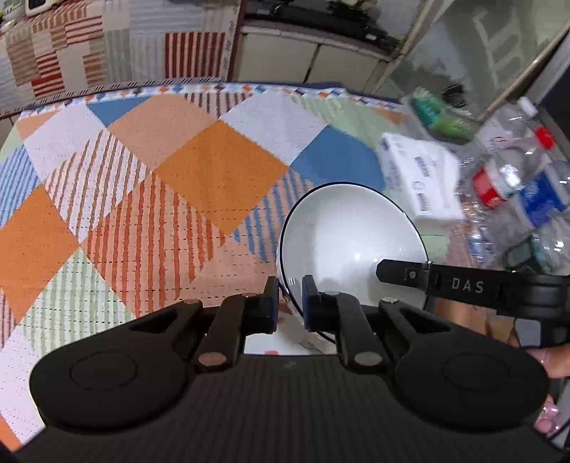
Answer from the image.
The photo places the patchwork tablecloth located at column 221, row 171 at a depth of 12.0 inches.
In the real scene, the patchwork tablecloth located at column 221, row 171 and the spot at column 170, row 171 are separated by 2.4 inches, point to point.
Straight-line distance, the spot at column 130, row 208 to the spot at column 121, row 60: 40.1 inches.
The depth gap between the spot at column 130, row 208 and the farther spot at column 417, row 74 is 23.8 inches.
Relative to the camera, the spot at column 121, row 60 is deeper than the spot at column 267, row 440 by 30.5 inches.
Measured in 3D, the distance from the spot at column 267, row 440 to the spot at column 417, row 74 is 45.5 inches.
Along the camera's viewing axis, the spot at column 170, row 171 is 11.4 inches out.
